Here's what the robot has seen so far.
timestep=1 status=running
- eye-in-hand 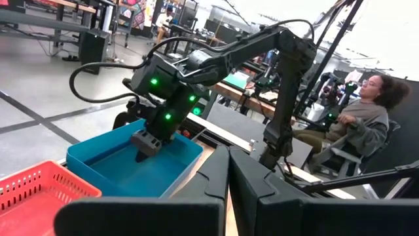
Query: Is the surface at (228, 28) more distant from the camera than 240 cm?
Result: yes
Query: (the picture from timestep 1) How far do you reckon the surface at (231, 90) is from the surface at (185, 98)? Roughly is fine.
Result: 134 cm
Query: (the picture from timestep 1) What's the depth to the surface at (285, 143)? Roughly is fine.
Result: 64 cm
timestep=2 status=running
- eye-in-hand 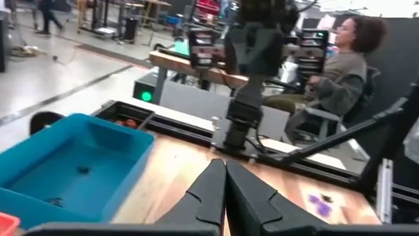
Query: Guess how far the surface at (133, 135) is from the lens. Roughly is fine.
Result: 53 cm
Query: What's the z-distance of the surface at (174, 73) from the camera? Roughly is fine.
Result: 171 cm
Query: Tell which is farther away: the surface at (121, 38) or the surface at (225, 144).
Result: the surface at (121, 38)
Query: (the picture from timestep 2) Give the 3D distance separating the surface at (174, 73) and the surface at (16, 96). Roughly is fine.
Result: 182 cm
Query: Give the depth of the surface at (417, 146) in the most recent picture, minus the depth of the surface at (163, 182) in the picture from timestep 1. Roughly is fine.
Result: 192 cm
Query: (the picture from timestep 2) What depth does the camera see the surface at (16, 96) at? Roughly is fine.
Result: 248 cm
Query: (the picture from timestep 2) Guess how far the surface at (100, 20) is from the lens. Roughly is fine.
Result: 546 cm
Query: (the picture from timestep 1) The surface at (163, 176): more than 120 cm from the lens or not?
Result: no
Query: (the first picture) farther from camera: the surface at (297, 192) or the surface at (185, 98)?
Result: the surface at (185, 98)
